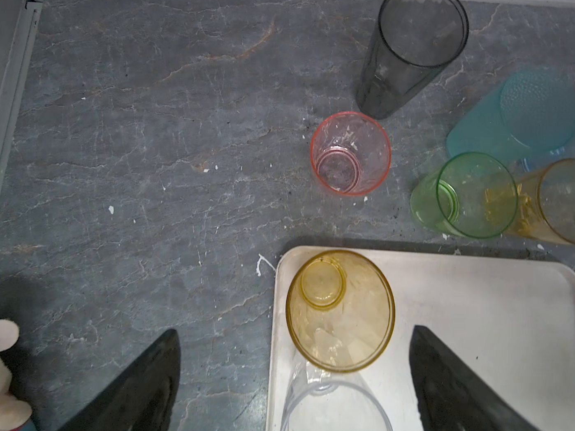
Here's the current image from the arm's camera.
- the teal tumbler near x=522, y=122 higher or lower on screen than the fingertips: higher
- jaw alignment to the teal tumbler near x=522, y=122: 0.218 m right, then 0.024 m up
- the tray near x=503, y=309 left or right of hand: right
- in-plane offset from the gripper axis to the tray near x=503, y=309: 0.259 m right, then 0.190 m down
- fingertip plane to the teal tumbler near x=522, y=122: 0.201 m
